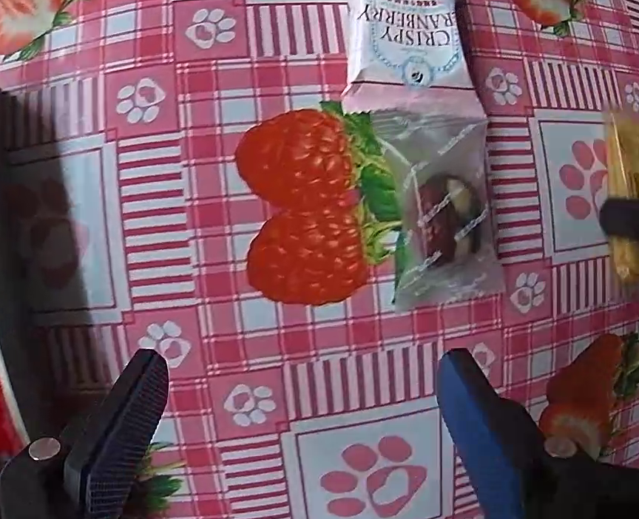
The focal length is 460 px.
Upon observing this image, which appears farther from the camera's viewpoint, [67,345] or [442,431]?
[442,431]

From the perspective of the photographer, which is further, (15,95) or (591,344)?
(591,344)

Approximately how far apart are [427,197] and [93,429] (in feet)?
0.414

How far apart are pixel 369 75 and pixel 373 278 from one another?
77 millimetres

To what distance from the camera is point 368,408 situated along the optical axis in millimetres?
181

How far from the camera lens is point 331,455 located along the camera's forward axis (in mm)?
179

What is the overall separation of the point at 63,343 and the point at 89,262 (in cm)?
3.5

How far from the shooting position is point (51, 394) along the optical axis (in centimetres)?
15.6

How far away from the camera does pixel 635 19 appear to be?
0.644 ft

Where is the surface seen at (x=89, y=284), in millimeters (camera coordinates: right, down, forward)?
(-87, 10, 158)

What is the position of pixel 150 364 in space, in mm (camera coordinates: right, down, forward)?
(-42, 27, 106)

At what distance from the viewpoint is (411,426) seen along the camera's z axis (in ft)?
0.605

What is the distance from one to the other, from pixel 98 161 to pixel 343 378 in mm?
128

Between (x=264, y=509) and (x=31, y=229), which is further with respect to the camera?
(x=264, y=509)

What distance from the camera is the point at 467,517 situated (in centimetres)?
19.3

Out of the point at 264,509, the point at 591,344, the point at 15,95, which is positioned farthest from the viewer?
the point at 591,344

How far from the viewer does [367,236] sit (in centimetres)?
17.6

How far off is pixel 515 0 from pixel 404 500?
0.797ft

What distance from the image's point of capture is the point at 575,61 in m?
0.190

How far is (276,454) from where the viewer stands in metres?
0.174

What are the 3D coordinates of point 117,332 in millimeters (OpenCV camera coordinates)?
(-77, 28, 160)

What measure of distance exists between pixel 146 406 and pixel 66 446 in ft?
0.088

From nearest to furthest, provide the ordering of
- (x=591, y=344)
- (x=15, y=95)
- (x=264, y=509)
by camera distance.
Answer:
(x=15, y=95), (x=264, y=509), (x=591, y=344)
